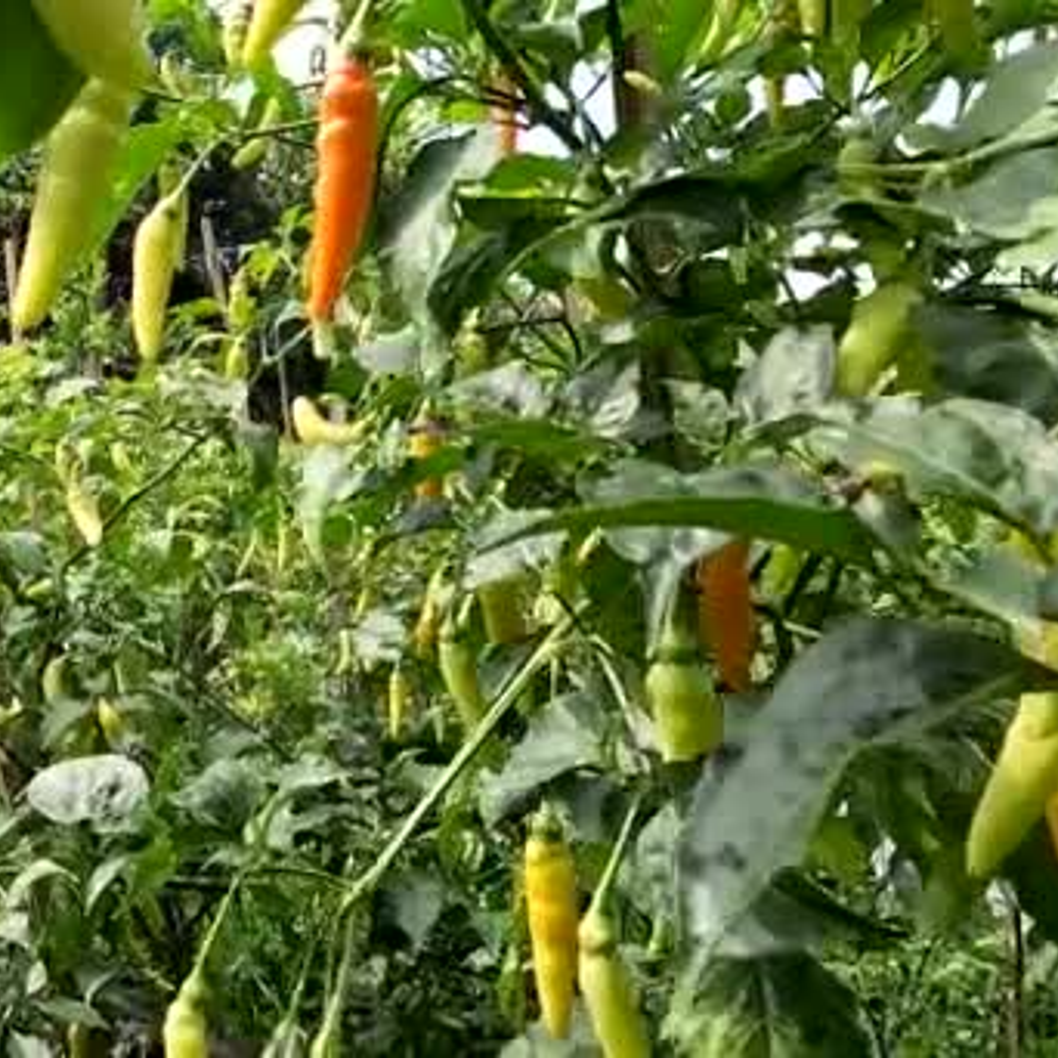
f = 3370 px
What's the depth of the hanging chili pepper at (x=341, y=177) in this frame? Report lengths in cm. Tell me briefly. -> I'd say 106.8 centimetres.
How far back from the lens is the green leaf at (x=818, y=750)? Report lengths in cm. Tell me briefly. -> Looks like 82.4 centimetres.
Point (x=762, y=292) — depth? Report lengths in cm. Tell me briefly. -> 122.1 centimetres or so.
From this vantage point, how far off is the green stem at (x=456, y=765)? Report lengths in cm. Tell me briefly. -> Roughly 121.9 centimetres.
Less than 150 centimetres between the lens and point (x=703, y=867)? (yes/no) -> yes
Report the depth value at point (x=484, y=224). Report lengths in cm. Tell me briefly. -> It's roughly 119.5 centimetres from the lens.
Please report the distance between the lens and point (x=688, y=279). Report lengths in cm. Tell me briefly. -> The camera is 124.2 centimetres from point (x=688, y=279).
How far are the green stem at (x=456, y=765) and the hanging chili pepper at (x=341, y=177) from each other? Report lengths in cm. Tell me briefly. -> Roughly 25.2 centimetres in a straight line.
